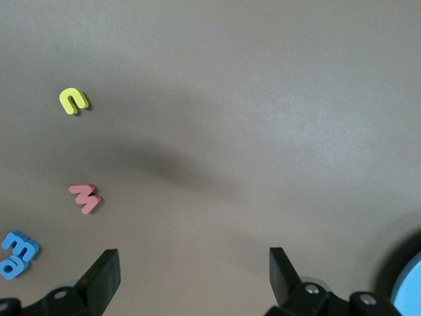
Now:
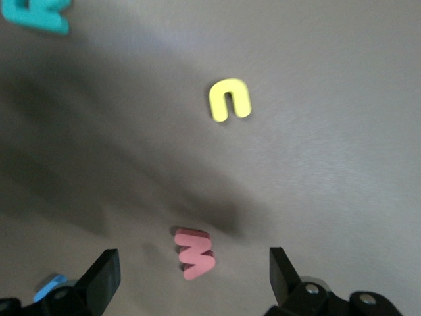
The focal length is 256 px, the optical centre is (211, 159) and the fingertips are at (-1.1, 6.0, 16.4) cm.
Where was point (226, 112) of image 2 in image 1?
[76, 107]
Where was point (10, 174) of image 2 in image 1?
out of view
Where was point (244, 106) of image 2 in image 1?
[81, 102]
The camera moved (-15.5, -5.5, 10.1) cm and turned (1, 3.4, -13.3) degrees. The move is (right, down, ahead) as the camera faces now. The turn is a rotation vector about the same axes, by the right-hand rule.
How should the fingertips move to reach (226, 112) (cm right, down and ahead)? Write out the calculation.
In image 1: (76, 107)
Lens distortion: small
With the camera's turn undone = (76, 107) rotated by (-1, -3.4, 13.3) degrees = (72, 78)
Shift in x = 72 - 226 = -154 px
Pixels from centre = 72 - 211 = -139 px
Depth = (focal length * move right - pixels from centre * move ahead) / shift = (256 * (-15.5) - (-139) * 10.1) / (-154) = (-3968 - (-1403.9)) / (-154) = -2564.1 / (-154) = 16.6 cm
Right of the camera = (x - centre x) * depth / focal length = (226 - 211) * 16.6 / 256 = 1.0 cm
Down from the camera = (y - centre y) * depth / focal length = (112 - 159) * 16.6 / 256 = -3.0 cm
Offset = (right, down, depth) - fingertips = (1.0, -3.0, 16.6) - (-1.1, 6.0, 16.4) = (2.1, -9.0, 0.2) cm
Between the fingers? no
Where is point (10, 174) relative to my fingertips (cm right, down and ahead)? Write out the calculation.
In image 1: out of view, so can't triangulate
Estimated depth ~ 17.2 cm
Right of the camera ~ -13.8 cm
Down from the camera ~ 1.0 cm
Offset = (right, down, depth) - fingertips = (-13.8, 1.0, 17.2) - (-1.1, 6.0, 16.4) = (-12.7, -5.0, 0.8) cm
Between the fingers? no
